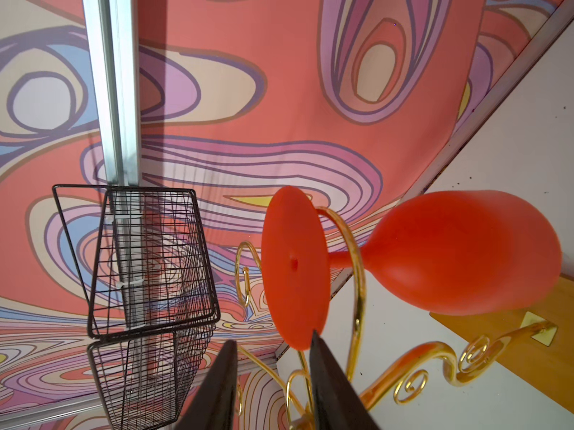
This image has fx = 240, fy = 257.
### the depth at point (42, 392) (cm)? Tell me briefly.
Looking through the camera, point (42, 392) is about 58.6 centimetres away.

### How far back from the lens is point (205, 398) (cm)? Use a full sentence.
From where the picture was taken, point (205, 398) is about 6.4 centimetres away.

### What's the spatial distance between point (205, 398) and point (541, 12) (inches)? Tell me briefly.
The distance from point (205, 398) to point (541, 12) is 19.2 inches.

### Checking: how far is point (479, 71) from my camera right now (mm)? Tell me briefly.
Along the camera's viewing axis, point (479, 71) is 342 millimetres out.

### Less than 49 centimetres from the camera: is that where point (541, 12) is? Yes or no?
Yes

